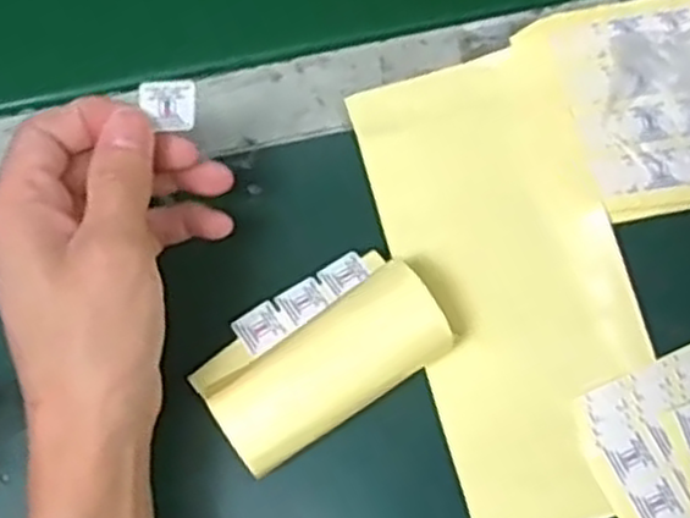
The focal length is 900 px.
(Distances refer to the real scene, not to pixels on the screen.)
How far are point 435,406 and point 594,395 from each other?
0.067m

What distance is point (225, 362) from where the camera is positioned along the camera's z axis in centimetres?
36.7

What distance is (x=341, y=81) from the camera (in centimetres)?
41.5

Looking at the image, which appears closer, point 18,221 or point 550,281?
point 18,221

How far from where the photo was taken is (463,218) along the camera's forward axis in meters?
0.393

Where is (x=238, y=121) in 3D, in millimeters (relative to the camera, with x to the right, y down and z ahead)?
(-48, -61, 410)

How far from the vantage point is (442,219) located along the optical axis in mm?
394

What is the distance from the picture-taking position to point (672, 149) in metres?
0.391

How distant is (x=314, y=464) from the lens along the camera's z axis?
0.370 meters

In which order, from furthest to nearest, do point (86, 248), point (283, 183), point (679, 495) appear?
point (283, 183), point (679, 495), point (86, 248)

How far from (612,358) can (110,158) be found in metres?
0.220

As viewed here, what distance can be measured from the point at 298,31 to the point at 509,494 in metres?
0.353

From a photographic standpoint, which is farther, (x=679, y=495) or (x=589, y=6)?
(x=589, y=6)

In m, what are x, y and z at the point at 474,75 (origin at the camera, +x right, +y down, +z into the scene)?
(0.058, -0.082, 0.408)

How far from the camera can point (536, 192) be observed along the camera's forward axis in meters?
0.394

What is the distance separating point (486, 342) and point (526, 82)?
0.118 metres

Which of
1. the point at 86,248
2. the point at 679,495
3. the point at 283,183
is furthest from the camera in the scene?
the point at 283,183

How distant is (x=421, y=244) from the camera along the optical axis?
392 millimetres

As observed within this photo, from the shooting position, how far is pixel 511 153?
1.306 ft

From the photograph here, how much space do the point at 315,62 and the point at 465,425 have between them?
0.583ft

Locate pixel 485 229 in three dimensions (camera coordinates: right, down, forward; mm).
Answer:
(61, -13, 392)

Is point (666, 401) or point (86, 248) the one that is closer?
point (86, 248)

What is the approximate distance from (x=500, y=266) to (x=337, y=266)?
70mm
